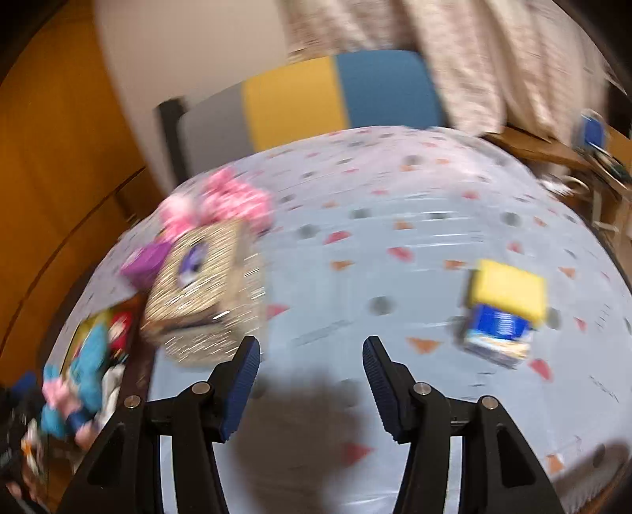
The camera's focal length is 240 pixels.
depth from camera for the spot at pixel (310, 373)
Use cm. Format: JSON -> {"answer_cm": 24.1}
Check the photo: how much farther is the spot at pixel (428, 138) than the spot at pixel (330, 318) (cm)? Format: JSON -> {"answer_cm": 22.3}
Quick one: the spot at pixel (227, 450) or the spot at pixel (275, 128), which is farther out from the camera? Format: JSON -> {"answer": "spot at pixel (275, 128)"}
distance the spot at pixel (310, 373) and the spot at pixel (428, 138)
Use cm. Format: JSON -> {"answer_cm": 61.7}
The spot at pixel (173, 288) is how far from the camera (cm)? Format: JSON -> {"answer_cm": 22.5}
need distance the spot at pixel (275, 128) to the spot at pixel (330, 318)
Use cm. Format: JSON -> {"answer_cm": 81.5}
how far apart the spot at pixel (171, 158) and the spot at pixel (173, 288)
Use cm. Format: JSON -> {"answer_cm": 114.9}
